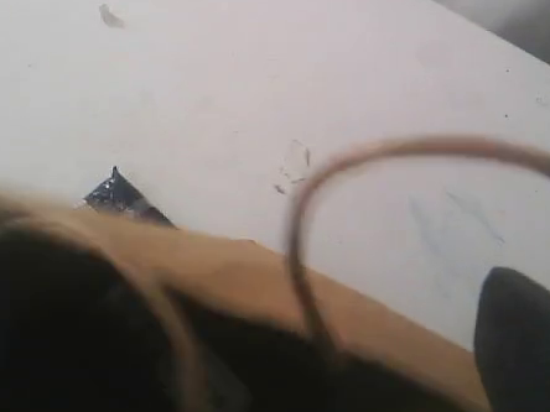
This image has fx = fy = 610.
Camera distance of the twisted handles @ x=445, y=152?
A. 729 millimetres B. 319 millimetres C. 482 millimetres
C.
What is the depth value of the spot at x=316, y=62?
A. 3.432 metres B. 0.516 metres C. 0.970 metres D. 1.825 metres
B.
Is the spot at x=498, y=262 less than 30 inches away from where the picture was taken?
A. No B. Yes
B.
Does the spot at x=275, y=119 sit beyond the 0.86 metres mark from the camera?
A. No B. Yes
A.
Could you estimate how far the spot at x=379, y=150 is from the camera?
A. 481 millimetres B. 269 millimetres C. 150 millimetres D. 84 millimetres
A.
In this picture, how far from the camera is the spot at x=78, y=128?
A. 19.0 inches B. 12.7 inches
A.
